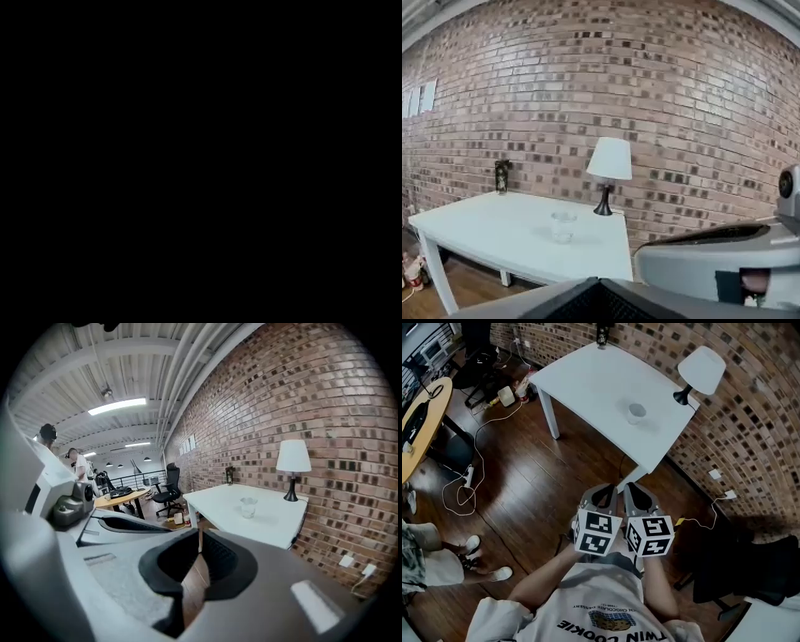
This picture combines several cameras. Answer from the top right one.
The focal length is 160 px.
Input: What depth does the camera see the cup at x=562, y=225 at, in mm?
Output: 413
Input: So how far away from us is the point at x=671, y=137 in this picture, in mm?
Output: 882
Input: Of the point at x=700, y=207 and the point at x=561, y=245, which sits deeper in the scene?
Output: point at x=700, y=207
